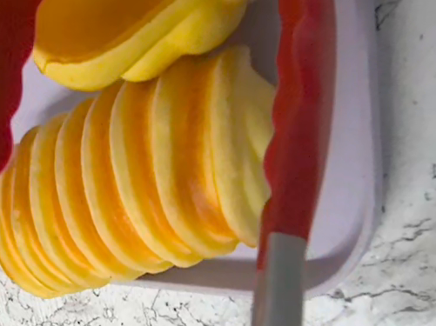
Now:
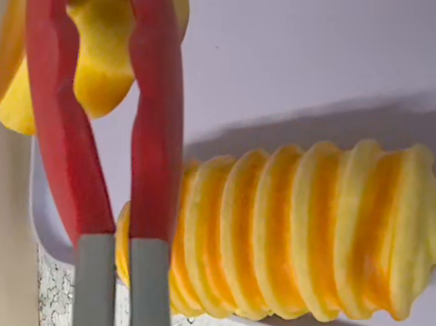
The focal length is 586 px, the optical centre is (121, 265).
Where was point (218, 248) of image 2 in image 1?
[63, 215]
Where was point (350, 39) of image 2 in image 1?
out of view
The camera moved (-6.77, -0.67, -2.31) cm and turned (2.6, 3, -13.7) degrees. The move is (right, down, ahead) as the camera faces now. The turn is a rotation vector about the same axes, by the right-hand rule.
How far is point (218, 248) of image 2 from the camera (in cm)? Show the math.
Match in image 1: (63, 215)
Lens distortion: small
Without the rotation = (63, 215) rotated by (-2.6, -3, 13.7) degrees = (43, 225)
Disparity in x = 43 - 218 = -175 px
Pixels from centre = 43 - 121 = -78 px
Depth = (focal length * move right - pixels from centre * move ahead) / disparity = (586 * (-6.77) - (-78) * (-2.31)) / (-175) = (-3967.22 - 180.18) / (-175) = -4147.4 / (-175) = 23.7 cm
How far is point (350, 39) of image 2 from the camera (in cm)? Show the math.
Match in image 1: out of view, so can't triangulate
Depth ≈ 23.6 cm
